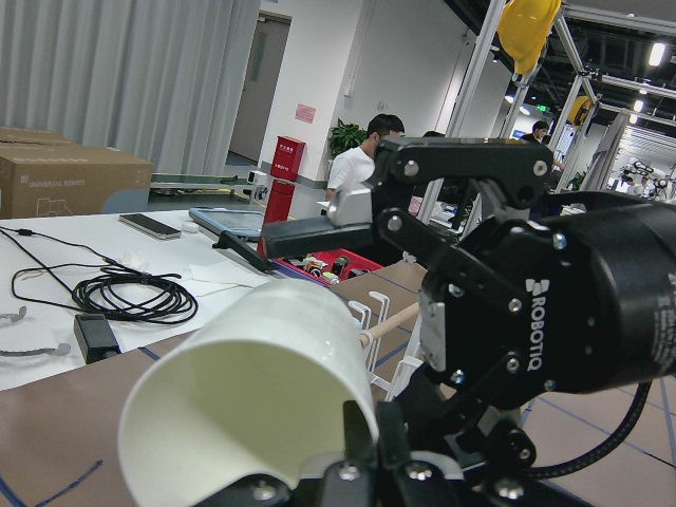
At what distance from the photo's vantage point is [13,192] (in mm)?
2458

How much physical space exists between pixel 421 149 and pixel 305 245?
5.0cm

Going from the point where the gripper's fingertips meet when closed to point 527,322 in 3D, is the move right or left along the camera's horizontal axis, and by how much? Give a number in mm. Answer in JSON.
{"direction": "right", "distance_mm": 61}

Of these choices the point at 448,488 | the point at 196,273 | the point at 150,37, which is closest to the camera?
the point at 448,488

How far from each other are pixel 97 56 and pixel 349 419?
3.99 metres

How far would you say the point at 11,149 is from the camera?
2.62 meters

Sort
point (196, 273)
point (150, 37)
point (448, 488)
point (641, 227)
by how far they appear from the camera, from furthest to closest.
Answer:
point (150, 37)
point (196, 273)
point (641, 227)
point (448, 488)

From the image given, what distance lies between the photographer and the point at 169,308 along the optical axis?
0.95 metres

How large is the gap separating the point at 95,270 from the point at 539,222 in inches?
40.26

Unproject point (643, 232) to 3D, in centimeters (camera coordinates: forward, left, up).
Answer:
(18.5, -11.5, 0.9)

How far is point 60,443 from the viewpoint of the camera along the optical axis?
0.49 m

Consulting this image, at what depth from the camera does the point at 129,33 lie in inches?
140.06

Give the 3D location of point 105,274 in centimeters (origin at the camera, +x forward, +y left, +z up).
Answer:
(102.1, 49.1, -3.9)

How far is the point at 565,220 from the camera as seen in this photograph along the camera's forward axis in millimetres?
195

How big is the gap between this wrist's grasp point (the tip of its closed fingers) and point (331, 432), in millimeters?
29

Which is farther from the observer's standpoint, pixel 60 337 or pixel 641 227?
pixel 60 337

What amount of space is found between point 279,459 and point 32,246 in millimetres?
1083

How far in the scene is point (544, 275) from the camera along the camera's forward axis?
0.19 m

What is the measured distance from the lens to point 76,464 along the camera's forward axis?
0.47 meters

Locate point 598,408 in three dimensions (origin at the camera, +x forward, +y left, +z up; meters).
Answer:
(0.920, -0.485, -0.287)

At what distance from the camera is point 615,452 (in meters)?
0.79

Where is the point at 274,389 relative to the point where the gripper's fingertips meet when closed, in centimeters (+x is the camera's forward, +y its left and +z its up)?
(3.3, 3.9, 0.5)

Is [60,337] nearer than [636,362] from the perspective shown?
No

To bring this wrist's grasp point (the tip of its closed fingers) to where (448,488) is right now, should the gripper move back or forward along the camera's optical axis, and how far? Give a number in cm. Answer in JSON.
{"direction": "back", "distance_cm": 5.2}

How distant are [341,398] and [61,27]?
3.83 metres

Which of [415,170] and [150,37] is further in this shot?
[150,37]

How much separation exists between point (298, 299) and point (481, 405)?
0.09 meters
